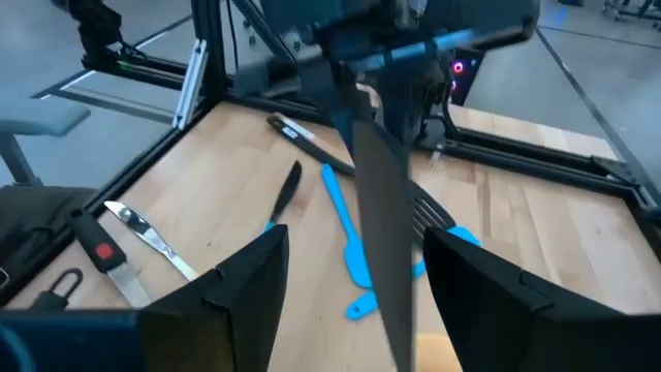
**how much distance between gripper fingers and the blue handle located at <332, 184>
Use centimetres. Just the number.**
37.2

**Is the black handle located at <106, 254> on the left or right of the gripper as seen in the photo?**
left

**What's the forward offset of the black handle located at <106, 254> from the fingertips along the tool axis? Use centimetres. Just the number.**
19.3

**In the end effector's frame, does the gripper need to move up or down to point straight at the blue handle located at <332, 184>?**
down

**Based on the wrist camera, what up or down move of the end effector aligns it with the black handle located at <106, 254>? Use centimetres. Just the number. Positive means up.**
-12.9

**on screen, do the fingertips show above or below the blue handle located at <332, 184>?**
below

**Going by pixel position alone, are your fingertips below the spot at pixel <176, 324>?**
no

